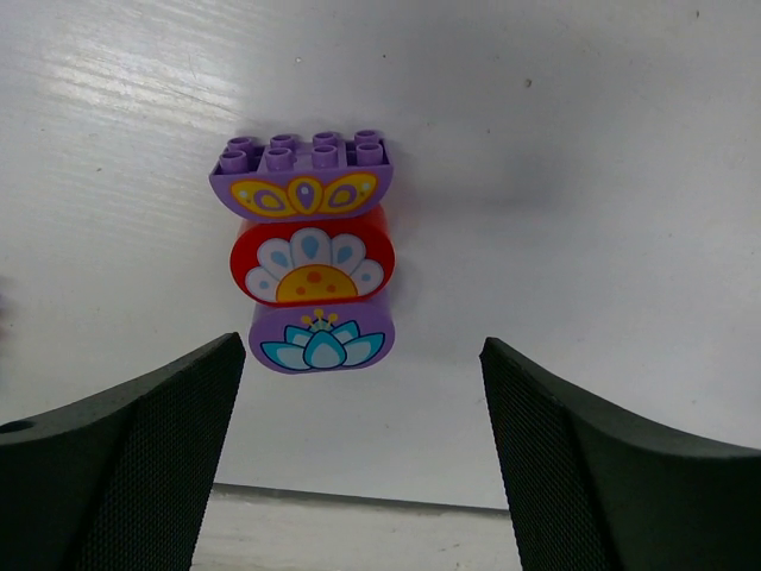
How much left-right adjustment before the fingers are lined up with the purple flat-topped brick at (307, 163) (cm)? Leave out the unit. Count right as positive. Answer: -2.1
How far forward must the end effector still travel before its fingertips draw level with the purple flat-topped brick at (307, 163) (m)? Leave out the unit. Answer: 0.060
